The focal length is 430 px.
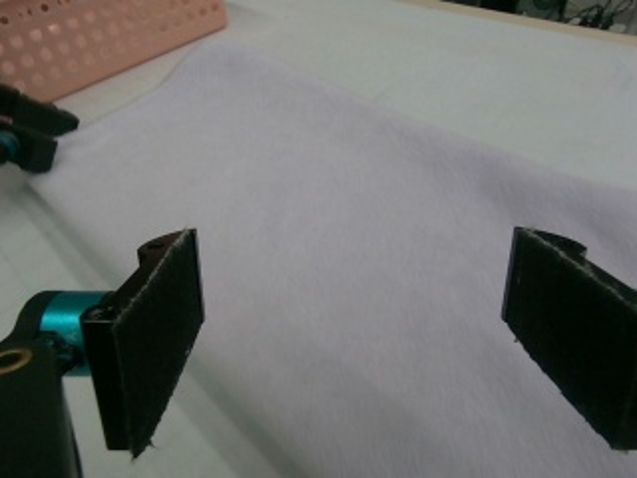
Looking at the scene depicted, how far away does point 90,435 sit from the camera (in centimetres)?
16.5

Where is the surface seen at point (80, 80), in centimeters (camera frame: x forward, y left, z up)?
(37.1, 20.8, 13.8)

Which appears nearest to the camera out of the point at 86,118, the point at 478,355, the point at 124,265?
the point at 478,355

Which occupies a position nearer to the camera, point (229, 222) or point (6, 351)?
point (6, 351)

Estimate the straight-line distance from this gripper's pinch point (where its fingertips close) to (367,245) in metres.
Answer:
0.111

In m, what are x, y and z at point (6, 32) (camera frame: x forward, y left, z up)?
(0.317, 0.234, 0.155)

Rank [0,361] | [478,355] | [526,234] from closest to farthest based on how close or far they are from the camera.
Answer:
[0,361] → [526,234] → [478,355]

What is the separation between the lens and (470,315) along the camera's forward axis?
0.618ft

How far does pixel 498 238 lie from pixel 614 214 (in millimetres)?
62

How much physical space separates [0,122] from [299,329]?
240 mm

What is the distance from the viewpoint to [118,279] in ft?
0.717

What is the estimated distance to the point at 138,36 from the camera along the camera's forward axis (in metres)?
0.389

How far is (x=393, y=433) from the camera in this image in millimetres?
158

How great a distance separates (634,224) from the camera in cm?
21.7

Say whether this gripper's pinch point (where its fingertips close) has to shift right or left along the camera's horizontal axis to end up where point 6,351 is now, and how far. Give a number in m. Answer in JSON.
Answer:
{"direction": "left", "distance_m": 0.053}

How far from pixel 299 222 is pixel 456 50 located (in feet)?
0.770

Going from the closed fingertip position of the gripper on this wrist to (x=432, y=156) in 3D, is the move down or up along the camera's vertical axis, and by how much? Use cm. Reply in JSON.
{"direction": "up", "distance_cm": 5.7}

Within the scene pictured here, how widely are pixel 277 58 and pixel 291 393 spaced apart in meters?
0.309

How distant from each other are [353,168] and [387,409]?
0.490 ft

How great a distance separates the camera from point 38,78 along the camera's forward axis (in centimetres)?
34.6

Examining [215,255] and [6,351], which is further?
[215,255]

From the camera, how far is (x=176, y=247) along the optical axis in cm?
9.2

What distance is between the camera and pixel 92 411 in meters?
0.172

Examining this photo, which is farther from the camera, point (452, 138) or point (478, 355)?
point (452, 138)

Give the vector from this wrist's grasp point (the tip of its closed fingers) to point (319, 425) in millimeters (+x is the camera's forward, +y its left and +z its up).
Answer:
(49, 6, -63)

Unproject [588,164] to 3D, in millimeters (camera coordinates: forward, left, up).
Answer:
(252, -155, 43)

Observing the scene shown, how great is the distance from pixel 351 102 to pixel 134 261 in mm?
191
